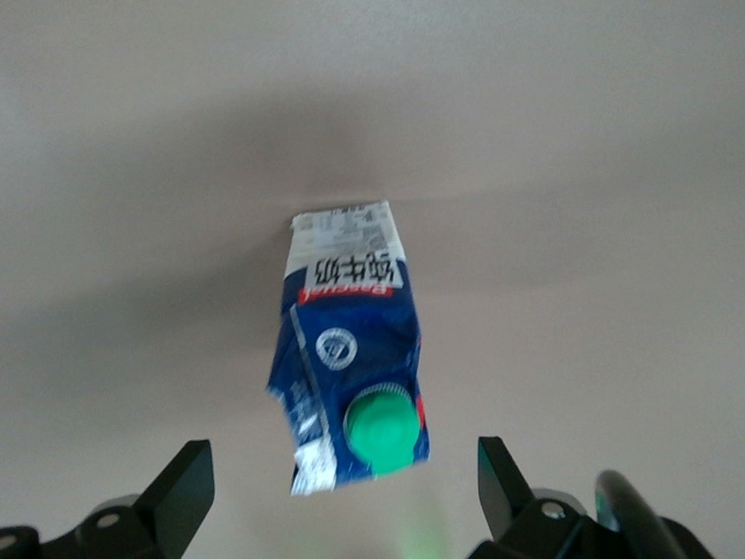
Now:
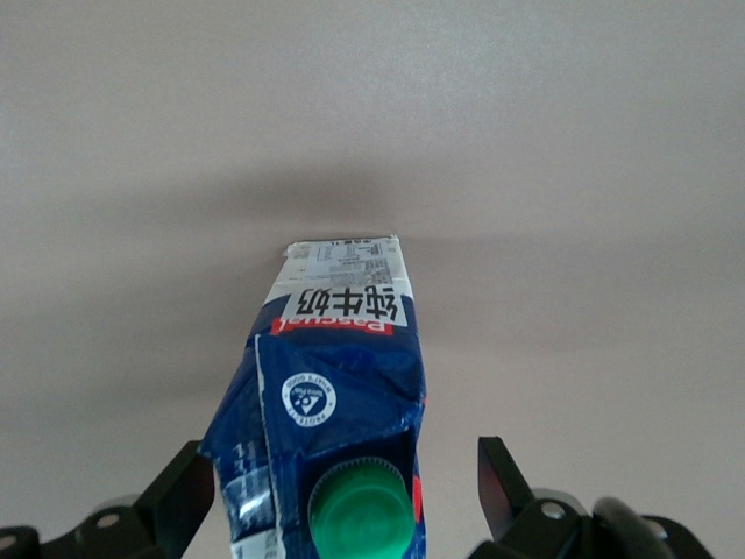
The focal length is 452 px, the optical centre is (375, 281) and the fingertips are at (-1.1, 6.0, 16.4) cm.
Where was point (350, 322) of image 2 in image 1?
[358, 288]
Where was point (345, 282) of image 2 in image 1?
[348, 250]
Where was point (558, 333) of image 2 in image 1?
[538, 270]
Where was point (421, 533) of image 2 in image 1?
[425, 436]
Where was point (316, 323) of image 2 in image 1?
[332, 292]
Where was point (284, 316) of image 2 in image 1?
[306, 287]
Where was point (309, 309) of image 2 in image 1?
[325, 279]
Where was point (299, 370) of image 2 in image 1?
[327, 328]
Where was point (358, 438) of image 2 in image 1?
[375, 373]
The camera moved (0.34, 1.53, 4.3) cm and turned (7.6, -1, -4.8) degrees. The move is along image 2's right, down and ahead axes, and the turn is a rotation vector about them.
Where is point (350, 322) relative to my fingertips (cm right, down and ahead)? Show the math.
Same point in image 1: (358, 288)
Lens distortion: small
With the camera's turn undone = (358, 288) rotated by (-7.6, 1, 4.8) degrees = (363, 347)
Disparity in y = 347 - 322 = 25 px
Pixels from centre = 347 - 281 = 66 px
Depth = (focal length × move down - pixels from centre × move ahead) / disparity = (452 × 1.53 - 66 × 4.3) / 25 = (691.56 - 283.8) / 25 = 407.76 / 25 = 16.3 cm
Right of the camera = (x - centre x) × depth / focal length = (350 - 375) × 16.3 / 452 = -0.9 cm
Down from the camera = (y - centre y) × depth / focal length = (322 - 281) × 16.3 / 452 = 1.5 cm
From the fingertips = (right, down, depth) - fingertips = (-0.9, 1.5, 16.3) - (-1.1, 6.0, 16.4) = (0.2, -4.5, -0.1) cm
Between the fingers? no
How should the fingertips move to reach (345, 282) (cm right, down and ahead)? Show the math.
Same point in image 1: (348, 250)
Lens distortion: small
With the camera's turn undone = (348, 250) rotated by (-7.6, 1, 4.8) degrees = (356, 308)
Disparity in y = 308 - 282 = 26 px
Pixels from centre = 308 - 281 = 27 px
Depth = (focal length × move down - pixels from centre × move ahead) / disparity = (452 × 1.53 - 27 × 4.3) / 26 = (691.56 - 116.1) / 26 = 575.46 / 26 = 22.1 cm
Right of the camera = (x - centre x) × depth / focal length = (345 - 375) × 22.1 / 452 = -1.5 cm
Down from the camera = (y - centre y) × depth / focal length = (282 - 281) × 22.1 / 452 = 0.0 cm
From the fingertips = (right, down, depth) - fingertips = (-1.5, 0.0, 22.1) - (-1.1, 6.0, 16.4) = (-0.4, -6.0, 5.7) cm
Between the fingers? no
